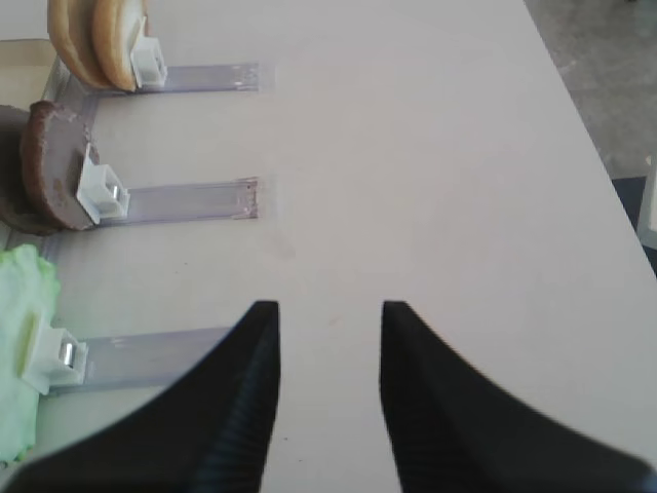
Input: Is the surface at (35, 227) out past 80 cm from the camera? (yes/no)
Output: No.
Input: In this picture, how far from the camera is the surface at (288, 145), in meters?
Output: Depth: 0.435 m.
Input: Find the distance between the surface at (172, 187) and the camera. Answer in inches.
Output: Roughly 16.1 in from the viewpoint.
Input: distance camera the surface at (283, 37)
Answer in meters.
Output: Estimated at 0.519 m.
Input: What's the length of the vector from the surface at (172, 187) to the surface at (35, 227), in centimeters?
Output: Approximately 10.2 cm.
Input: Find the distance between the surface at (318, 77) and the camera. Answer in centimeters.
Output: 48.4 cm, roughly.
